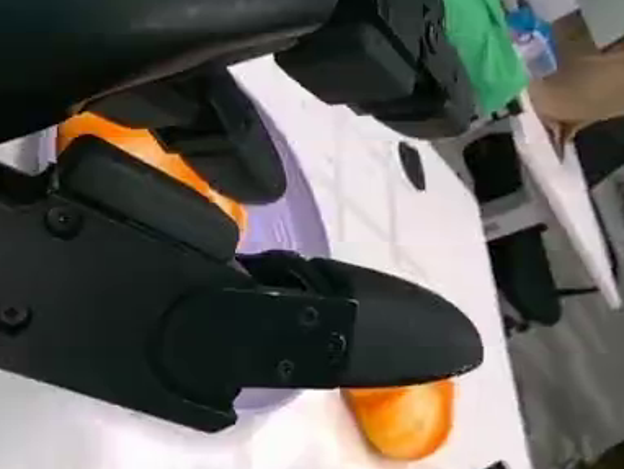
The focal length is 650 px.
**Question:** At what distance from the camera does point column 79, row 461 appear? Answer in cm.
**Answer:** Point column 79, row 461 sits about 25cm away.

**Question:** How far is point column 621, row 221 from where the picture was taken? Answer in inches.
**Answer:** Somewhere near 219in.

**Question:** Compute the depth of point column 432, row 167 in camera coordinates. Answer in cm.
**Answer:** Looks like 76cm.

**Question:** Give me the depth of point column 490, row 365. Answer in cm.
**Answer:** The depth is 68cm.

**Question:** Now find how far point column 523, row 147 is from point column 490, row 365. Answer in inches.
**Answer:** 19in or so.

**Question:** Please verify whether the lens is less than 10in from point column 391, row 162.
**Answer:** No.

